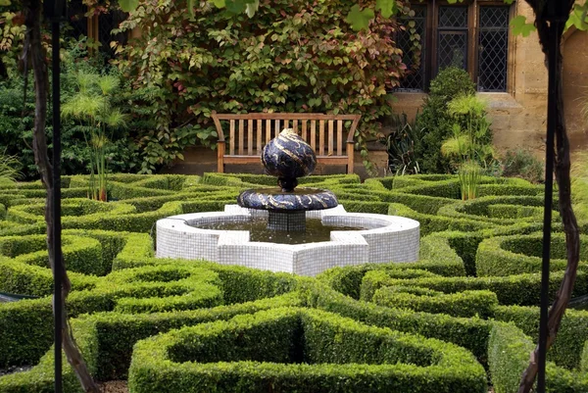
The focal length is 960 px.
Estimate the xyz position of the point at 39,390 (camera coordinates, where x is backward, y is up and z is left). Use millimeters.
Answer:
(-4453, -900, 1180)

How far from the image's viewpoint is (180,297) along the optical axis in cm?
602

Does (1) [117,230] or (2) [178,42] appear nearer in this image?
(1) [117,230]

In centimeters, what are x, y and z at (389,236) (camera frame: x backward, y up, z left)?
(-799, -33, -80)

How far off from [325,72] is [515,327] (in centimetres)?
1050

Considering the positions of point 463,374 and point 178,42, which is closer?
point 463,374

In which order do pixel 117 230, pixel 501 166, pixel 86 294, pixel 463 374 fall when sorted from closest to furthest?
pixel 463 374 < pixel 86 294 < pixel 117 230 < pixel 501 166

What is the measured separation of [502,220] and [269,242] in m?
2.48

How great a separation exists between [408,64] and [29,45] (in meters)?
13.3

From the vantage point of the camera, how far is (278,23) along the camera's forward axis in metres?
15.2

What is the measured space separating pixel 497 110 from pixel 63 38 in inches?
284

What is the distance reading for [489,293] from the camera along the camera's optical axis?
597 cm

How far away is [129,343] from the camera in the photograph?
214 inches

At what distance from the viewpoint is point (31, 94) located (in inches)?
598

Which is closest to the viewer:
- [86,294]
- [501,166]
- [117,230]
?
[86,294]

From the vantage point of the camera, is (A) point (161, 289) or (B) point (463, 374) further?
(A) point (161, 289)

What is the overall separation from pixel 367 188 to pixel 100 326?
21.5 feet

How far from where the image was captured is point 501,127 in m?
16.0

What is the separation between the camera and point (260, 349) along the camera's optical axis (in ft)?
17.6

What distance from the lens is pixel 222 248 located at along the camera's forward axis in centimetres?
754

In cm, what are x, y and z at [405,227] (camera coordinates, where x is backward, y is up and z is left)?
(-823, -27, -95)

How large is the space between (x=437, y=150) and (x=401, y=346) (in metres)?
9.73

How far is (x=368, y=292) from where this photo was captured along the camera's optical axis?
6.49 metres
